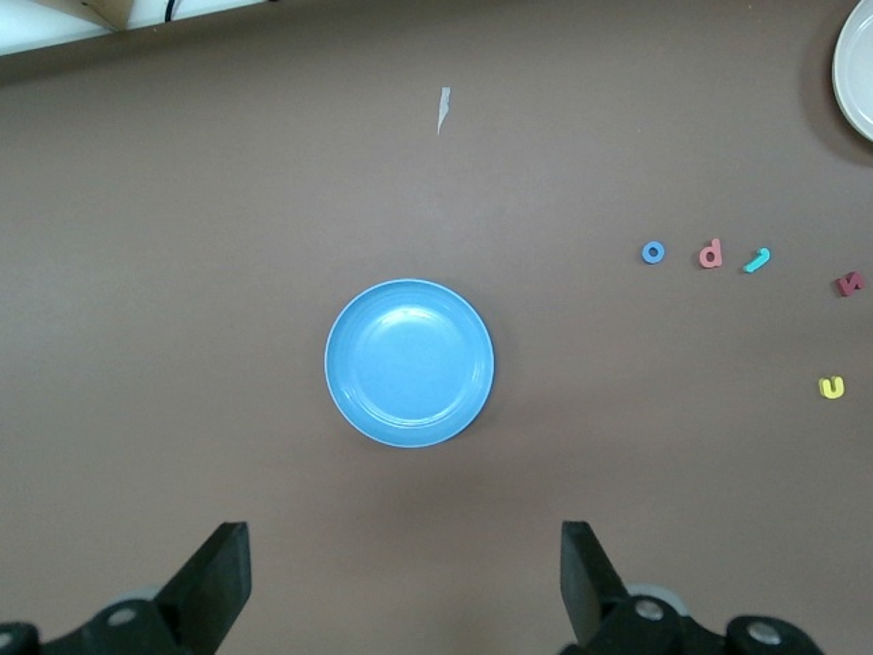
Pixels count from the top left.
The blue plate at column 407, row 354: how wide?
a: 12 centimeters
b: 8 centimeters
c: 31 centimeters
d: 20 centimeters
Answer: d: 20 centimeters
